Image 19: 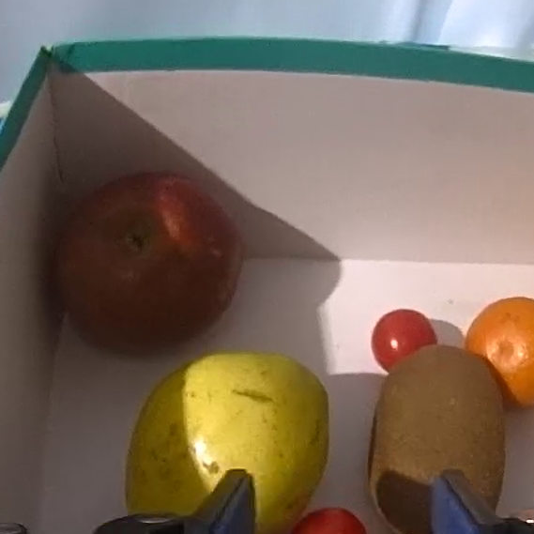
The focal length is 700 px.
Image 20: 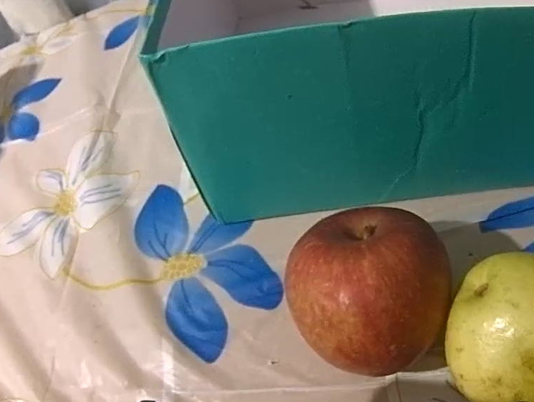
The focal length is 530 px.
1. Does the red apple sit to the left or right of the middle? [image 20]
right
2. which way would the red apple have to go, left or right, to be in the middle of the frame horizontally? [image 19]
right
